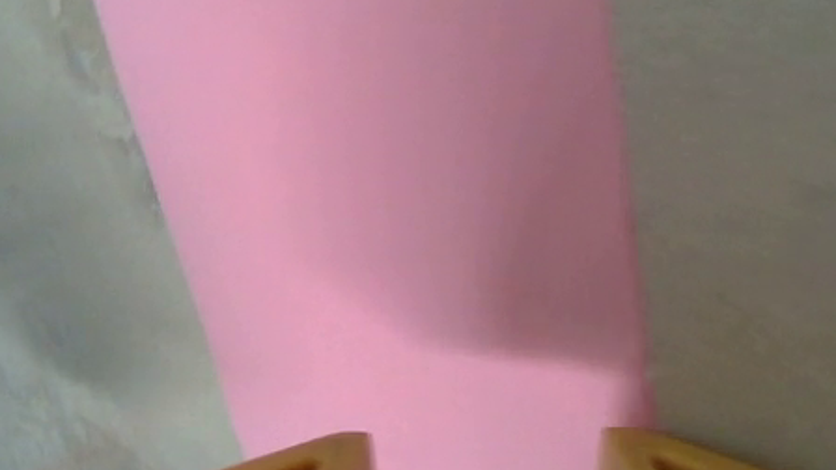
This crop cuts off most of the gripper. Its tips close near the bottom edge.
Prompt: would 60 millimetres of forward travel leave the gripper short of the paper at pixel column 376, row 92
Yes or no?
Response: no

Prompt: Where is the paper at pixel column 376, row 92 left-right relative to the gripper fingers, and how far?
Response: 16 millimetres to the left

